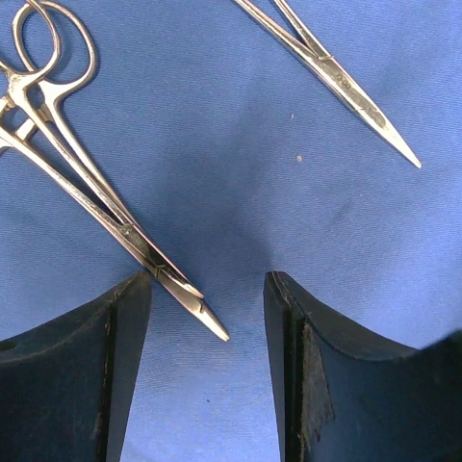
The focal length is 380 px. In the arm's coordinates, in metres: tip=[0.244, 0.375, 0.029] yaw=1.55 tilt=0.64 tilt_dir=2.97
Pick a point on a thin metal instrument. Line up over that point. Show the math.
Thin metal instrument: at (310, 52)
Going straight down, the gripper lands at: (205, 273)
Gap right in the picture: about 0.035 m
Gap up in the picture: about 0.083 m
Picture right, in the arm's axes = (cos(yaw), sin(yaw)) = (cos(1.55), sin(1.55)) = (0.021, 1.000)
Picture up, in the arm's axes = (-sin(yaw), cos(yaw)) = (-1.000, 0.021)
Move = gap right * picture right + gap up * picture up = 0.035 * (0.021, 1.000) + 0.083 * (-1.000, 0.021) = (-0.082, 0.037) m
Target = tip + move = (0.244, 0.375) + (-0.082, 0.037) = (0.162, 0.412) m
Length of the move = sqrt((-0.082)^2 + 0.037^2) = 0.090 m
Lined up already (within 0.02 m)? 0.090 >= 0.02, so no
